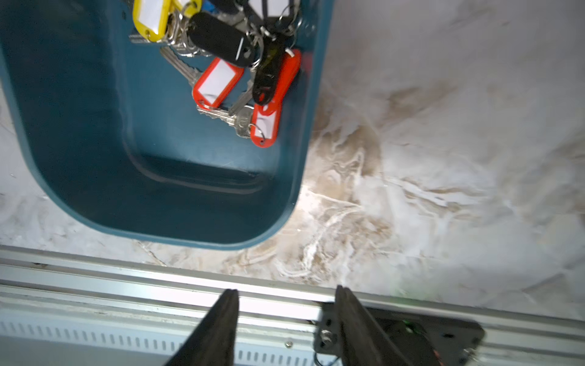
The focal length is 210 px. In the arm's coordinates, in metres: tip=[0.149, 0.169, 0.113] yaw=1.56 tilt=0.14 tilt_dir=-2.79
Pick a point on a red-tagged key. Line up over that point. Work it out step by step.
Red-tagged key: pixel (222, 75)
Where the gripper would land: (295, 197)
Offset right in the image ≈ -0.059 m
Offset up in the image ≈ 0.099 m
Image right, in the arm's axes = (cos(yaw), sin(yaw)) = (cos(1.56), sin(1.56)) = (0.011, 1.000)
Image up, in the arm's axes = (-sin(yaw), cos(yaw)) = (-1.000, 0.011)
Move = offset right × image right + offset up × image up = -0.059 × (0.011, 1.000) + 0.099 × (-1.000, 0.011) = (-0.100, -0.058) m
Target = tip + move = (0.149, 0.169) + (-0.100, -0.058) = (0.049, 0.111) m
Length of the move = √((-0.100)² + (-0.058)²) = 0.116 m
Already lined up (within 0.02 m)? 0.116 ≥ 0.02, so no
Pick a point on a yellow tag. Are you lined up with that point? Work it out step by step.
Yellow tag: pixel (149, 29)
Where the gripper would land: (295, 197)
Offset right in the image ≈ -0.107 m
Offset up in the image ≈ 0.127 m
Image right, in the arm's axes = (cos(yaw), sin(yaw)) = (cos(1.56), sin(1.56)) = (0.011, 1.000)
Image up, in the arm's axes = (-sin(yaw), cos(yaw)) = (-1.000, 0.011)
Move = offset right × image right + offset up × image up = -0.107 × (0.011, 1.000) + 0.127 × (-1.000, 0.011) = (-0.128, -0.106) m
Target = tip + move = (0.149, 0.169) + (-0.128, -0.106) = (0.021, 0.063) m
Length of the move = √((-0.128)² + (-0.106)²) = 0.166 m
Lined up (within 0.02 m)? 0.166 ≥ 0.02, so no
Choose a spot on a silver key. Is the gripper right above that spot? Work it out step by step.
Silver key: pixel (192, 74)
Where the gripper would land: (295, 197)
Offset right in the image ≈ -0.084 m
Offset up in the image ≈ 0.101 m
Image right, in the arm's axes = (cos(yaw), sin(yaw)) = (cos(1.56), sin(1.56)) = (0.011, 1.000)
Image up, in the arm's axes = (-sin(yaw), cos(yaw)) = (-1.000, 0.011)
Move = offset right × image right + offset up × image up = -0.084 × (0.011, 1.000) + 0.101 × (-1.000, 0.011) = (-0.102, -0.083) m
Target = tip + move = (0.149, 0.169) + (-0.102, -0.083) = (0.047, 0.086) m
Length of the move = √((-0.102)² + (-0.083)²) = 0.132 m
Lined up (within 0.02 m)? 0.132 ≥ 0.02, so no
